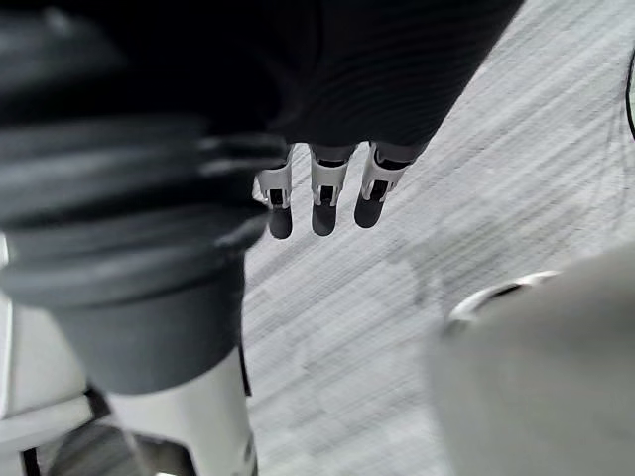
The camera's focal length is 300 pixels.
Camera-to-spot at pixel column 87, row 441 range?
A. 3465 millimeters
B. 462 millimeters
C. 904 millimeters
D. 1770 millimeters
C. 904 millimeters
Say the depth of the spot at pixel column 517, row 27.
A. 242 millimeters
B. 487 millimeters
B. 487 millimeters
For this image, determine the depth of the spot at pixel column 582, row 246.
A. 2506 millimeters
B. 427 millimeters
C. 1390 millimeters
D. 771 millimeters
B. 427 millimeters
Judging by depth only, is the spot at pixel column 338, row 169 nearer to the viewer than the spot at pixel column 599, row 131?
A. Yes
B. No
A. Yes
